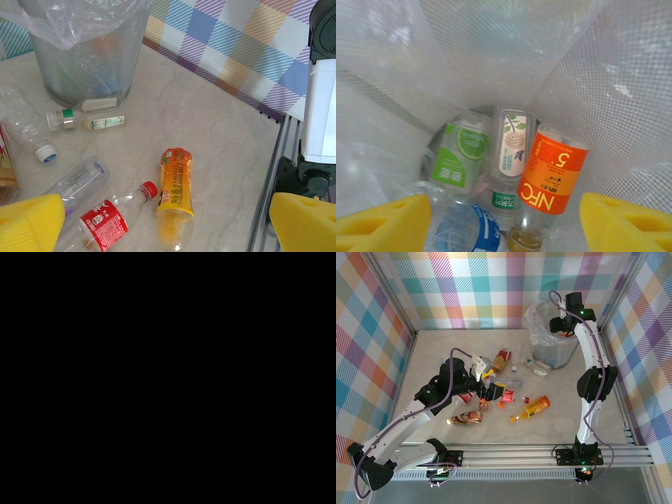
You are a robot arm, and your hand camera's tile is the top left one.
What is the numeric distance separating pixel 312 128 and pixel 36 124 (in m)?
0.49

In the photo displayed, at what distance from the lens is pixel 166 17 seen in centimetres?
73.1

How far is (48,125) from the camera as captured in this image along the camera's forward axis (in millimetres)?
397

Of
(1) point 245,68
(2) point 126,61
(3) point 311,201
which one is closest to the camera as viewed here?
(3) point 311,201

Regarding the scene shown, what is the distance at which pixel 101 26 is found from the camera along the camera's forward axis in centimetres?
32.2

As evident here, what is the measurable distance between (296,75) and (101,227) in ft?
2.17

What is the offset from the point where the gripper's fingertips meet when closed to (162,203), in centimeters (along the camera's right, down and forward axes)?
(-0.5, 9.3, 25.1)

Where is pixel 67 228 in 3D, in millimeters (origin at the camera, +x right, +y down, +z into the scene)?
(-156, 163, 326)

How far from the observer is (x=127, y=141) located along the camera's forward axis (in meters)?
0.46

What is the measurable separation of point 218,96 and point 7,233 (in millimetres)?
649

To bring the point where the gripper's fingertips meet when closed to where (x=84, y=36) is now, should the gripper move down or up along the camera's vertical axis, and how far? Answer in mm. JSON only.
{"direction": "up", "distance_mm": 178}

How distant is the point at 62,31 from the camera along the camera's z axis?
0.30 meters

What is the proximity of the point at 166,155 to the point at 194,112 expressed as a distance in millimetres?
219

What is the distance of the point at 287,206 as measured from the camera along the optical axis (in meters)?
0.08

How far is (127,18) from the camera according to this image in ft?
1.15

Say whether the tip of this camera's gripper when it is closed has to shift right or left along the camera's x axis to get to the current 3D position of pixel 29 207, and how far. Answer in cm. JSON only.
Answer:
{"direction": "left", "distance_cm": 5.1}

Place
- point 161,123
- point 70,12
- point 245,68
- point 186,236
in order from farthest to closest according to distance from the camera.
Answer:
point 245,68, point 161,123, point 186,236, point 70,12

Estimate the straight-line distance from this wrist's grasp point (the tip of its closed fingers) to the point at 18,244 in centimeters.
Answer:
5.5

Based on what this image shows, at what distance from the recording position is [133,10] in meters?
0.34

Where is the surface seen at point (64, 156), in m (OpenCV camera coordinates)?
(-0.198, 0.058, 0.402)

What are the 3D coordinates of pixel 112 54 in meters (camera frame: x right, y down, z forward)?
(-0.101, -0.140, 0.398)

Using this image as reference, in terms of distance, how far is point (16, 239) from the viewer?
0.07 meters

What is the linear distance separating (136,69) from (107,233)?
0.49 meters

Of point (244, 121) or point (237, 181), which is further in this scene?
point (244, 121)

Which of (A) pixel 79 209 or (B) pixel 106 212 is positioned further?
(A) pixel 79 209

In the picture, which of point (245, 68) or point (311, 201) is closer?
point (311, 201)

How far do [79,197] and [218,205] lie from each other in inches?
10.42
